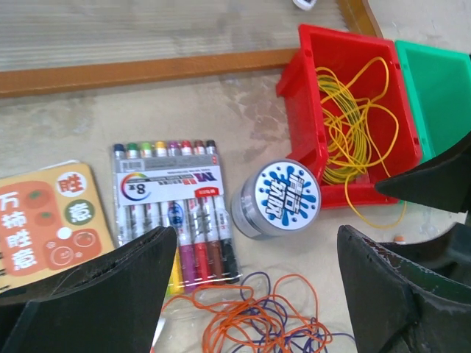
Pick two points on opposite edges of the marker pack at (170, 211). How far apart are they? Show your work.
True size: about 14.0 cm
Edges: (158, 141), (184, 292)
Size in pixels = sqrt((184 - 158)^2 + (292 - 141)^2) = 153 px
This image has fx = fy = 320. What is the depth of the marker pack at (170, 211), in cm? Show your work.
Depth = focal length * true size / size in pixels = 320 * 14.0 / 153 = 29.3 cm
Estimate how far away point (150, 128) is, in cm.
31.0
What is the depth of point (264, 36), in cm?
38.8
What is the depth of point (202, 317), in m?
0.282
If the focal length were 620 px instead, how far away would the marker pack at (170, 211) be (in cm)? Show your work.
Depth = focal length * true size / size in pixels = 620 * 14.0 / 153 = 56.7 cm
